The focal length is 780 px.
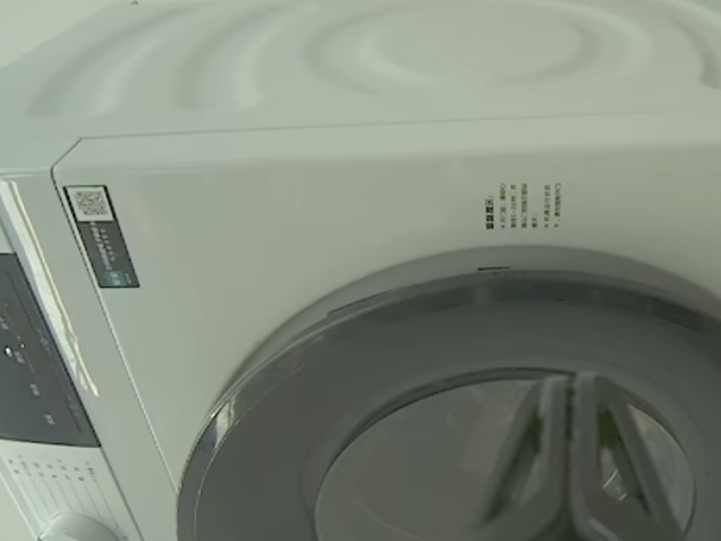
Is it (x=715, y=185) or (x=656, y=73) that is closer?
(x=715, y=185)

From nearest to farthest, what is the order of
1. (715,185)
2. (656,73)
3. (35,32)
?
(715,185) → (656,73) → (35,32)

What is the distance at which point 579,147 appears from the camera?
0.408 meters

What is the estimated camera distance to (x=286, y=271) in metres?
0.457

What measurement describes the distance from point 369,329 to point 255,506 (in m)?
0.175

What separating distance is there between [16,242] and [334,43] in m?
0.263

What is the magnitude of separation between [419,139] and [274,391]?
165mm

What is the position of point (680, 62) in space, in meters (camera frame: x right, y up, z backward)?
(0.224, 0.151, -0.522)

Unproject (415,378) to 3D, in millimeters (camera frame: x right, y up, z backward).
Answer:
(32, -66, -473)

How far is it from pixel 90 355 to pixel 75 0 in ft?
2.148

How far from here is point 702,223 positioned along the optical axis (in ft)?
1.376

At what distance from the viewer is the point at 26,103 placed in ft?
1.770

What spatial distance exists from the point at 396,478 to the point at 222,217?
22.9 cm

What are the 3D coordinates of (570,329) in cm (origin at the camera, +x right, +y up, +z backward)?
(11.8, -3.4, -43.4)

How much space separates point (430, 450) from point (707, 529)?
0.211 metres

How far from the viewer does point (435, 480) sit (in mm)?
554

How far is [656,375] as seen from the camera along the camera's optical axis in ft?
1.467

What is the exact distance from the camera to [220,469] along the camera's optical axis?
505 mm

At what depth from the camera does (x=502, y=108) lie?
463 mm

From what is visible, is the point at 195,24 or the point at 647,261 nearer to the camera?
the point at 647,261

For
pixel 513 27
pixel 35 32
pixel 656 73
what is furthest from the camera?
pixel 35 32

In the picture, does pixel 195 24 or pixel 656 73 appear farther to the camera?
pixel 195 24

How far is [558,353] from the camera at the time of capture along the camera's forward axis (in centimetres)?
45.2
